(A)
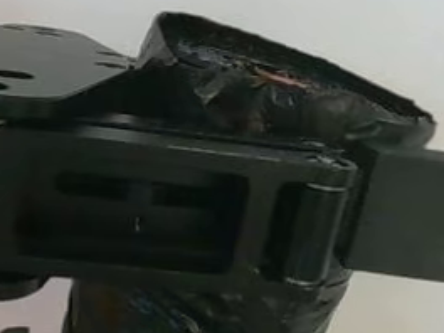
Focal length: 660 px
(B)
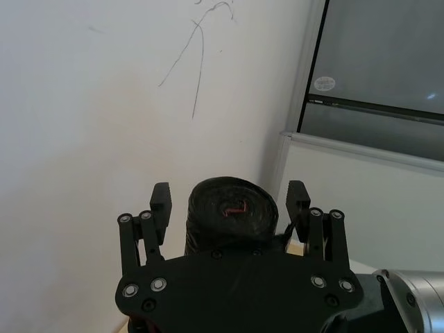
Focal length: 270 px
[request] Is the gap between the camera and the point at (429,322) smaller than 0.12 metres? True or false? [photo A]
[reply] false
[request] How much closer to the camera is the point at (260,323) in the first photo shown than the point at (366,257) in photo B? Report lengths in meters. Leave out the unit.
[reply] 0.950
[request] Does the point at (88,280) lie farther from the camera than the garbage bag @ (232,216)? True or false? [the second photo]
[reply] true
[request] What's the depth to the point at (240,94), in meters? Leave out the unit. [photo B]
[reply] 0.541
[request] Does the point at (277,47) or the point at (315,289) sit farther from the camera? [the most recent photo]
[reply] point at (277,47)
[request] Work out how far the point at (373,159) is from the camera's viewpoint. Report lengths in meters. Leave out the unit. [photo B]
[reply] 0.981
